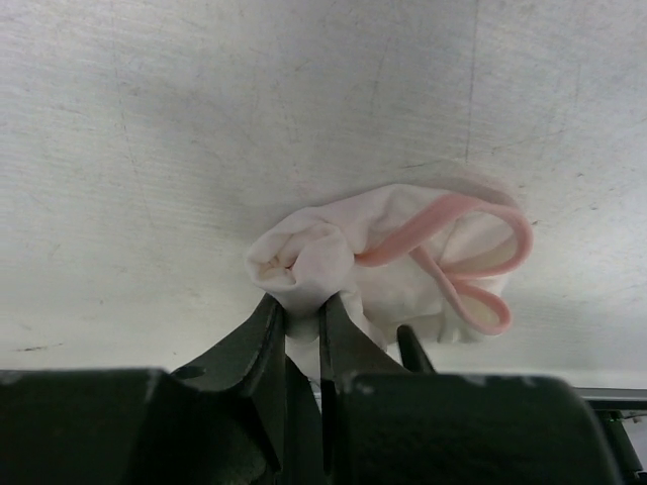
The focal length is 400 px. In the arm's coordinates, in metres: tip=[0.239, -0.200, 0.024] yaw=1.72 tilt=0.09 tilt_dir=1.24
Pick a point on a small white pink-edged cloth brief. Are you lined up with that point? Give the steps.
Small white pink-edged cloth brief: at (371, 248)
Spot straight below the gripper: (308, 292)
Error right in the image ≈ 0.025 m
Error up in the image ≈ 0.008 m
Image right, in the arm's axes = (cos(yaw), sin(yaw)) = (cos(1.72), sin(1.72)) = (-0.149, 0.989)
Image up, in the arm's axes = (-sin(yaw), cos(yaw)) = (-0.989, -0.149)
Move = error right · image right + error up · image up = 0.025 · (-0.149, 0.989) + 0.008 · (-0.989, -0.149) = (-0.012, 0.024) m
Goal = tip + move = (0.239, -0.200) + (-0.012, 0.024) = (0.227, -0.176) m
Distance to move = √((-0.012)² + 0.024²) = 0.027 m
Lined up (within 0.02 m)? 0.027 ≥ 0.02, so no
